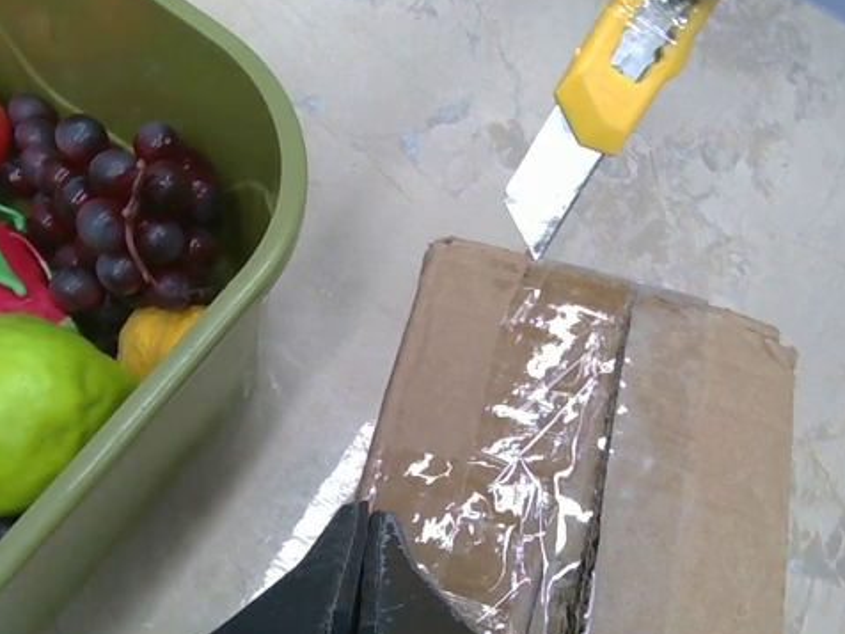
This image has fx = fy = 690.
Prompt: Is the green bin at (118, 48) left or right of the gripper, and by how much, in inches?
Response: Left: 4.3 in

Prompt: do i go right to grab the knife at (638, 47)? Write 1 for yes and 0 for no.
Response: 1

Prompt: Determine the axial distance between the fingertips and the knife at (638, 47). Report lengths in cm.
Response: 9.1 cm

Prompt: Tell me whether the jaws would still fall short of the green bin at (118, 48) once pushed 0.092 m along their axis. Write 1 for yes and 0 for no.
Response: 1

